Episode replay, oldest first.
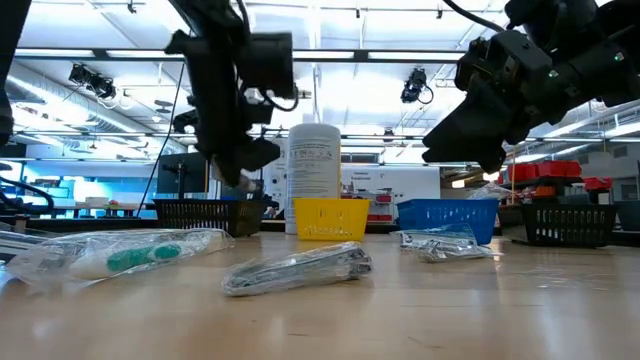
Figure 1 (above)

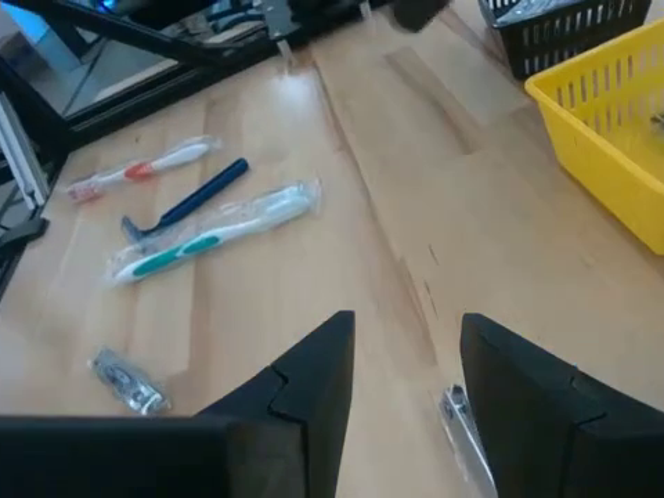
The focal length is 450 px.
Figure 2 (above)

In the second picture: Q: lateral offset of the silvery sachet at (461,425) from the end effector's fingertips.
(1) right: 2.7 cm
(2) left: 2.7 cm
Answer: 1
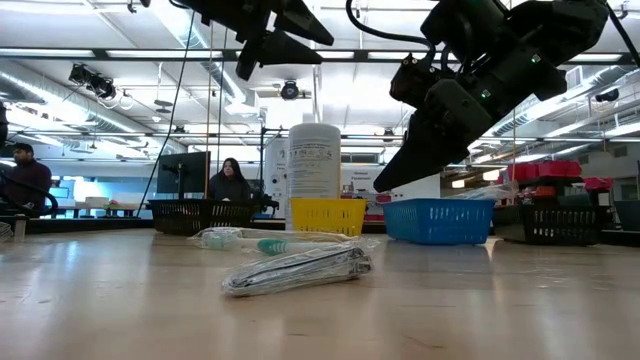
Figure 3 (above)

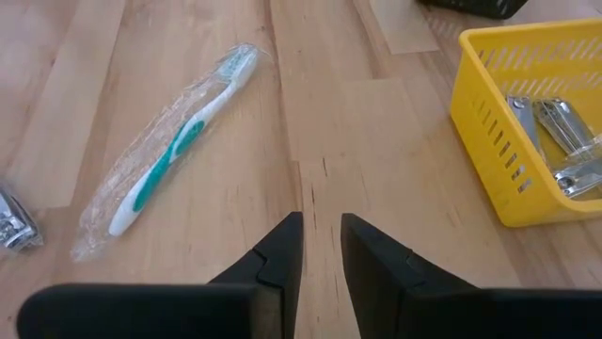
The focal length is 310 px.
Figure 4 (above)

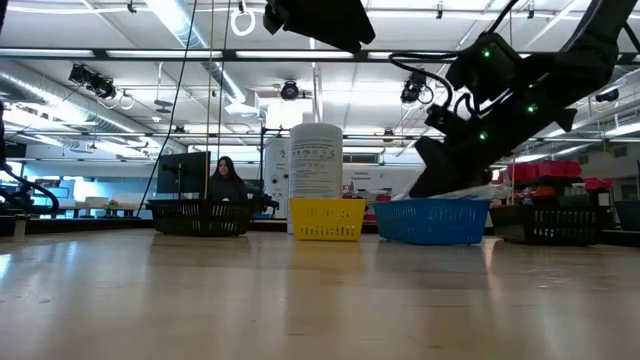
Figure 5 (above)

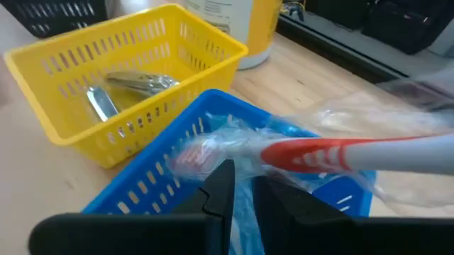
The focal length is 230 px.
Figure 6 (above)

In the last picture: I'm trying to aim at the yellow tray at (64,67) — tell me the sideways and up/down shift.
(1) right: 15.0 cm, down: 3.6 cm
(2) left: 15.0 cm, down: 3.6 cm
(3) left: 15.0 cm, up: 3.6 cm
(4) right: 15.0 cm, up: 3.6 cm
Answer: 3
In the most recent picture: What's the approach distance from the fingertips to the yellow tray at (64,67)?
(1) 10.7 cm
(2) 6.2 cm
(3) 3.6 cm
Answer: 1
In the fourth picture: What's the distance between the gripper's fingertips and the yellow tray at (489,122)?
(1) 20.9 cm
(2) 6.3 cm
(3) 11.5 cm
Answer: 3
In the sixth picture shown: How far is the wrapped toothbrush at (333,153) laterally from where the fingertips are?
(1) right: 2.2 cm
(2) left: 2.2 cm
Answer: 1
